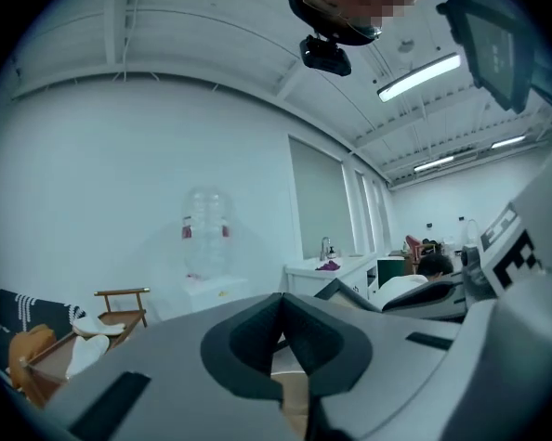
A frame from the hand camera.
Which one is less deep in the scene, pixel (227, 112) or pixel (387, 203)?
pixel (227, 112)

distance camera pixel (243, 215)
1.13 metres

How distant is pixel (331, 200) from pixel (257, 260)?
1.50 metres

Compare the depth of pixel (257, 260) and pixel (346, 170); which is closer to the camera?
pixel (257, 260)

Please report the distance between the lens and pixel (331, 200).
2.04 metres

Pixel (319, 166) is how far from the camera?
2.04 metres

